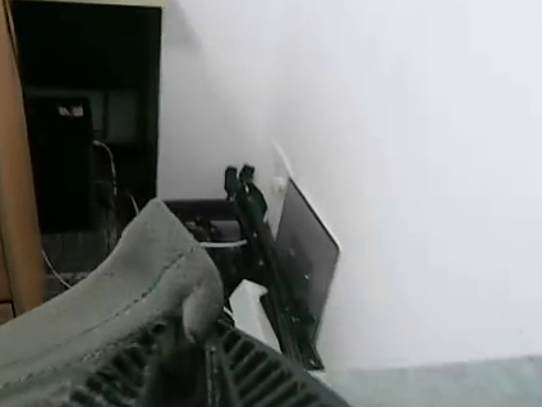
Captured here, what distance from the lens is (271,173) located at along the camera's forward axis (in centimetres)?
111.8

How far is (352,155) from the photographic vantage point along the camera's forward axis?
32.96 inches

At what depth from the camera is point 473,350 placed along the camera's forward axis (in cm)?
63.2

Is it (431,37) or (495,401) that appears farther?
(431,37)

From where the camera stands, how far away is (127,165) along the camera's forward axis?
1.20m

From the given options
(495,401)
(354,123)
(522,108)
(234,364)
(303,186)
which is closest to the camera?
(234,364)

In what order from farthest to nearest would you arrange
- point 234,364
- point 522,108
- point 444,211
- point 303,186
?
point 303,186 → point 444,211 → point 522,108 → point 234,364

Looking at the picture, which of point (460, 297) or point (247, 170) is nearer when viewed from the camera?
point (460, 297)

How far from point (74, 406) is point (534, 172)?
20.51 inches

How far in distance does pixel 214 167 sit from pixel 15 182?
426 mm

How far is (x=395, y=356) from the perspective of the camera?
30.27 inches

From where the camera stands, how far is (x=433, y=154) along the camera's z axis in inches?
26.23

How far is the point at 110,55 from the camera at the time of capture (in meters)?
1.06

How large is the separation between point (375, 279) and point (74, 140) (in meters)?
0.66

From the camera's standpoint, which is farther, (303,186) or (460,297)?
(303,186)

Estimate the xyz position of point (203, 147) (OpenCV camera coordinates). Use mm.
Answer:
(-139, -115, 1202)

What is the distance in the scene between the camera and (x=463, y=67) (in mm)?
611

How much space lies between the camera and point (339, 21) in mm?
838

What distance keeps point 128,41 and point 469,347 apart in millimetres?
772

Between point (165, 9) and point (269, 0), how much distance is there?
0.605 ft

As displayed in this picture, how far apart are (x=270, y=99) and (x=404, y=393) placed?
0.81 meters

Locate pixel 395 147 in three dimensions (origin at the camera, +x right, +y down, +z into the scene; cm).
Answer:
(15.4, -6.9, 73.7)

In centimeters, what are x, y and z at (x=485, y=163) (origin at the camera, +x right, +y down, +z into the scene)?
(21.1, -3.9, 59.3)
